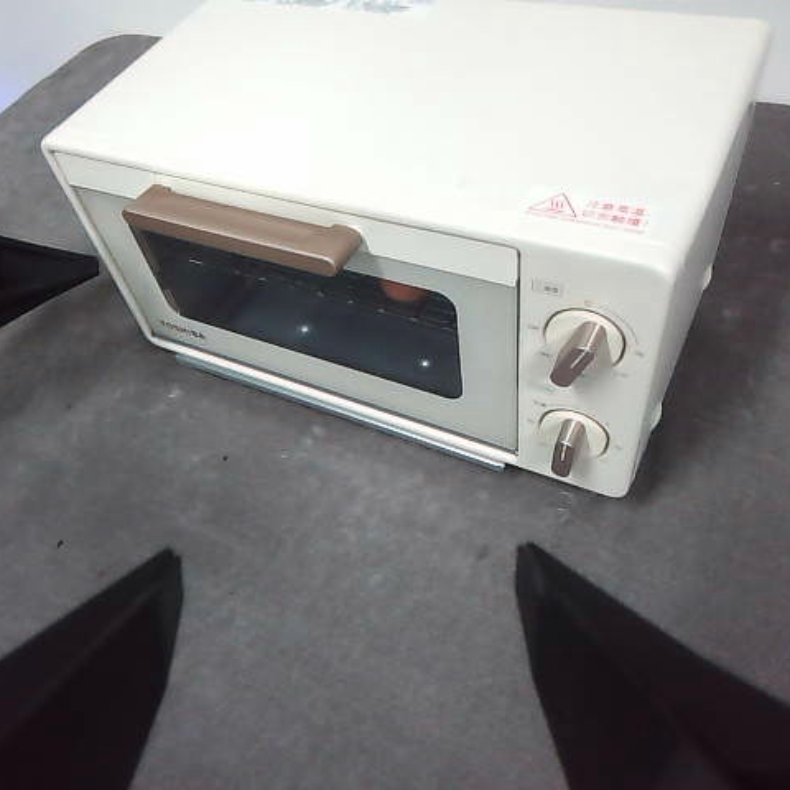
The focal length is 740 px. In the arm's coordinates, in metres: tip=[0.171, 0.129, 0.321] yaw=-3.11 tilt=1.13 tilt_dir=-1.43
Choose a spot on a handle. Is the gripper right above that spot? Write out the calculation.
Handle: pixel (288, 242)
Going straight down, the gripper lands: below the image
Gap right in the image: about -0.053 m
Gap up in the image: about 0.237 m
Image right, in the arm's axes = (cos(yaw), sin(yaw)) = (cos(-3.11), sin(-3.11)) = (-1.000, -0.032)
Image up, in the arm's axes = (-sin(yaw), cos(yaw)) = (0.032, -1.000)
Move = gap right * image right + gap up * image up = -0.053 * (-1.000, -0.032) + 0.237 * (0.032, -1.000) = (0.061, -0.235) m
New position = tip + move = (0.171, 0.129) + (0.061, -0.235) = (0.232, -0.106) m
Distance to move = sqrt(0.061^2 + (-0.235)^2) = 0.243 m
Lined up (within 0.02 m)? 0.243 >= 0.02, so no
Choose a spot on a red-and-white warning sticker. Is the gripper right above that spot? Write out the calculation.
Red-and-white warning sticker: pixel (570, 206)
Going straight down, the gripper lands: below the image
Gap right in the image: about 0.077 m
Gap up in the image: about 0.220 m
Image right, in the arm's axes = (cos(yaw), sin(yaw)) = (cos(-3.11), sin(-3.11)) = (-1.000, -0.032)
Image up, in the arm's axes = (-sin(yaw), cos(yaw)) = (0.032, -1.000)
Move = gap right * image right + gap up * image up = 0.077 * (-1.000, -0.032) + 0.220 * (0.032, -1.000) = (-0.070, -0.222) m
New position = tip + move = (0.171, 0.129) + (-0.070, -0.222) = (0.101, -0.093) m
Distance to move = sqrt((-0.070)^2 + (-0.222)^2) = 0.233 m
Lined up (within 0.02 m)? 0.233 >= 0.02, so no
